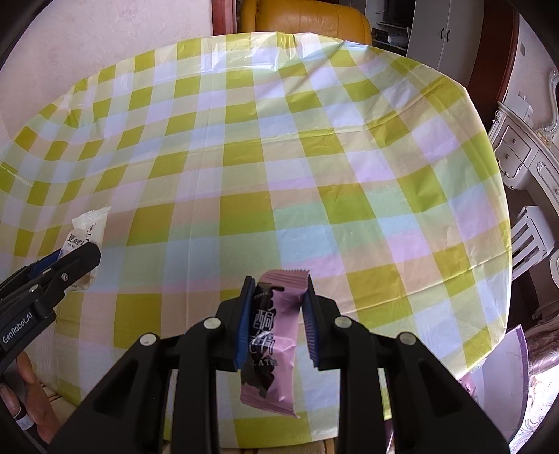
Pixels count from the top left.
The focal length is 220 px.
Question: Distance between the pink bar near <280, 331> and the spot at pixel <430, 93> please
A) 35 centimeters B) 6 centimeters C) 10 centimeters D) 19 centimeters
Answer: A

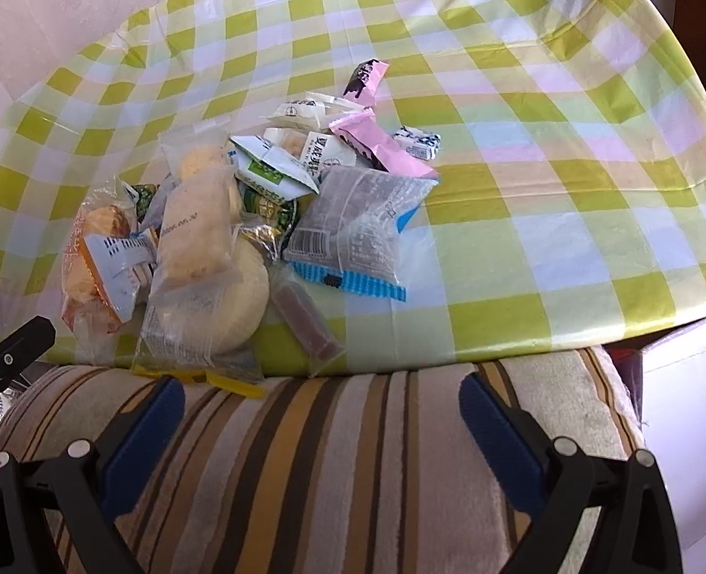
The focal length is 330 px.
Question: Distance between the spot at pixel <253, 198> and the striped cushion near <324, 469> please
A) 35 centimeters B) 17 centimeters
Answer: B

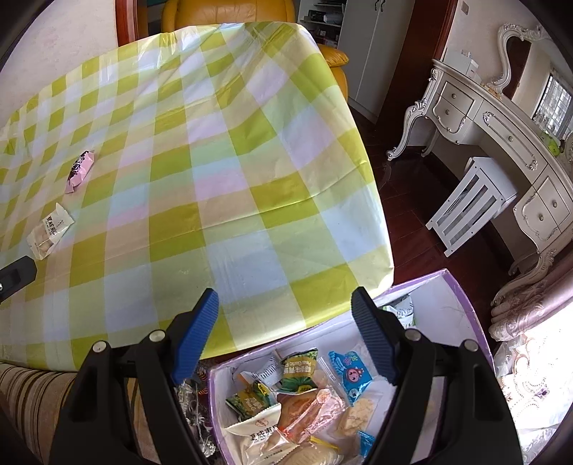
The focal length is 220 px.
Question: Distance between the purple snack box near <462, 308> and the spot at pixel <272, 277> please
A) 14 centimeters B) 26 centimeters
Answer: B

